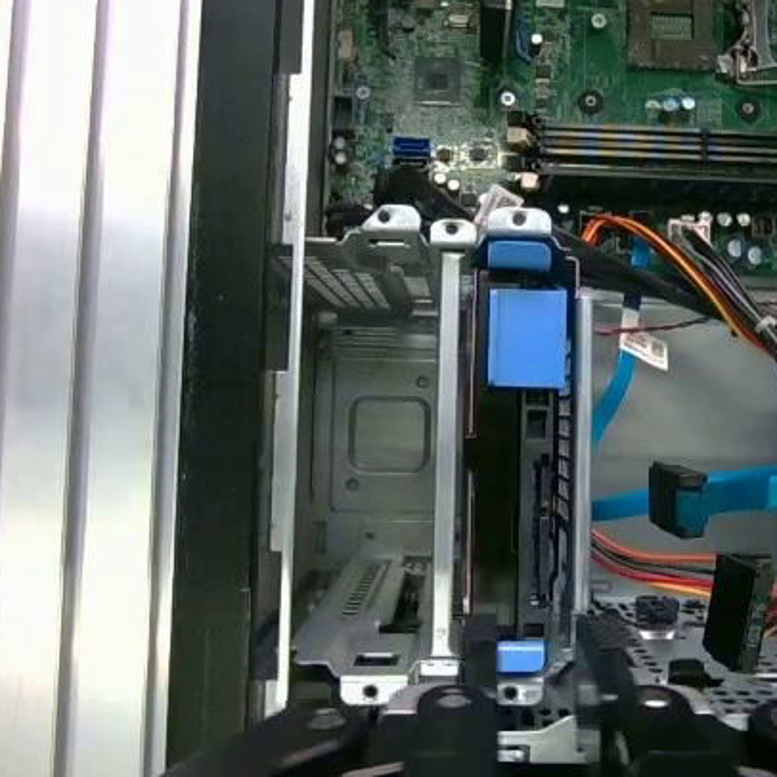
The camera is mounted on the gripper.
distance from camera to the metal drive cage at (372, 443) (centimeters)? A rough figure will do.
about 35 cm
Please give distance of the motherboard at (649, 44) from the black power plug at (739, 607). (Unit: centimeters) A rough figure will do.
about 27 cm
